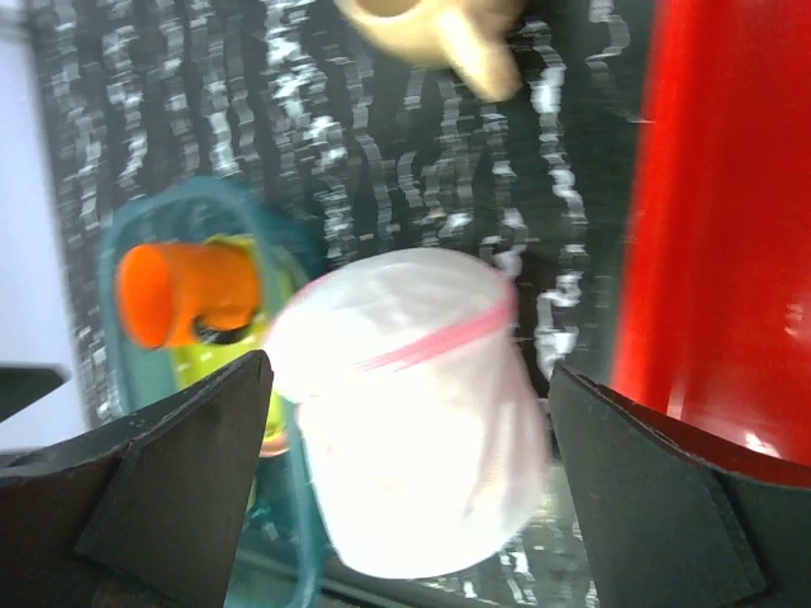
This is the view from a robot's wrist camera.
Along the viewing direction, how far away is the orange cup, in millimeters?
383 mm
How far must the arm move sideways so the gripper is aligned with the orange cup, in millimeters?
Left: 166 mm
